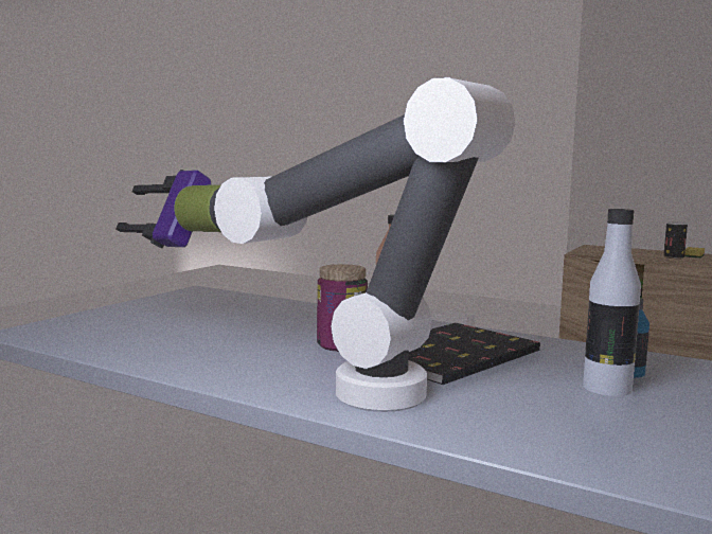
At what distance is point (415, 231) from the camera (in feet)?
2.473

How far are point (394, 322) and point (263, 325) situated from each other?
0.451m

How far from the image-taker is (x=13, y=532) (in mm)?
2125

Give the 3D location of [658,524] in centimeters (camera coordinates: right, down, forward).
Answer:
(26.2, 22.3, 59.5)

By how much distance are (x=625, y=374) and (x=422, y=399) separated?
0.859 ft

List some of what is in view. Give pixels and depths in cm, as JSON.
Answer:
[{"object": "book", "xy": [467, 351], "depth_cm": 100.1}, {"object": "bottle", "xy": [613, 312], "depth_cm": 84.5}]

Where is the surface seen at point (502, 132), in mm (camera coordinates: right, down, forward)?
(156, -143, 732)

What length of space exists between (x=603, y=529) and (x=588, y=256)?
2.936 feet

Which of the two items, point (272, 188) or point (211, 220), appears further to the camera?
point (211, 220)

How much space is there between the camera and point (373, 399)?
792 millimetres

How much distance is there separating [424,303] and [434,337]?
243 mm

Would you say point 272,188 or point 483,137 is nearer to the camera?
point 483,137

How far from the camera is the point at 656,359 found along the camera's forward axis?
3.338 feet

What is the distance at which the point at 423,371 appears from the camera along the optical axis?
837 mm

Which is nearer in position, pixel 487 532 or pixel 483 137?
pixel 483 137

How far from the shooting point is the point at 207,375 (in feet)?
3.009

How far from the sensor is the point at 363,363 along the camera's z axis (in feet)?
2.624

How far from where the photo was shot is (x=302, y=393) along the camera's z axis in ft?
2.803
